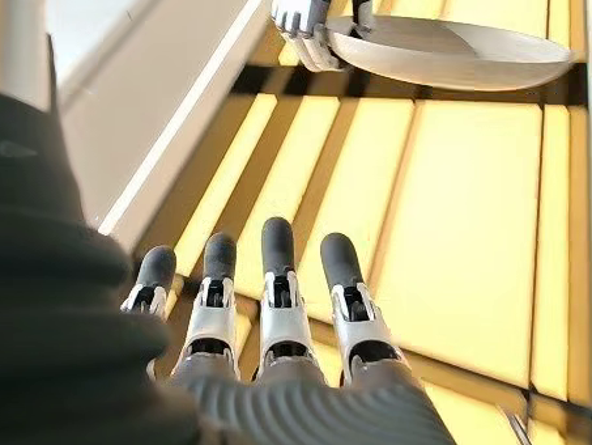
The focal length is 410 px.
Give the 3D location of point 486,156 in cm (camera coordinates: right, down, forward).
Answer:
(35.2, -12.9, 82.1)

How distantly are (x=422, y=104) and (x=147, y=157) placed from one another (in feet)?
2.005

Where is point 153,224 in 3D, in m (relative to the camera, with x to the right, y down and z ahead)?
(-0.314, 0.006, 0.875)

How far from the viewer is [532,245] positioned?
70.7cm

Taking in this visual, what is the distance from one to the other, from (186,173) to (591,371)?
76.5 cm

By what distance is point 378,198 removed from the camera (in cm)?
82.2

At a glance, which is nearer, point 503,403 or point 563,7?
point 503,403

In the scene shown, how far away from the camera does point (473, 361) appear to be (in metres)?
0.627

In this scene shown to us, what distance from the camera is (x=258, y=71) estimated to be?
3.638 ft

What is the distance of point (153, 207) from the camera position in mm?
866

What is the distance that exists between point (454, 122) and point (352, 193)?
0.257 metres

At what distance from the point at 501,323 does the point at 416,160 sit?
33.3cm

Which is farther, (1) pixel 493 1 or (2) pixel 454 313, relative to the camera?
(1) pixel 493 1

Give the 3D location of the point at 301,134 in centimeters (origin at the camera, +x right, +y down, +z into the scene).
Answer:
(1.5, -21.4, 97.7)

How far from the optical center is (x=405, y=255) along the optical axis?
2.429 feet

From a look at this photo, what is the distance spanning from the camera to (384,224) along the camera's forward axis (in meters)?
0.788

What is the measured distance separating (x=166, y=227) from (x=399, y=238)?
1.620ft

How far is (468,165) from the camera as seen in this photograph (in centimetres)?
81.7

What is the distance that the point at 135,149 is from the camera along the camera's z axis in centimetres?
78.8

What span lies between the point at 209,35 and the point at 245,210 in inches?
17.16
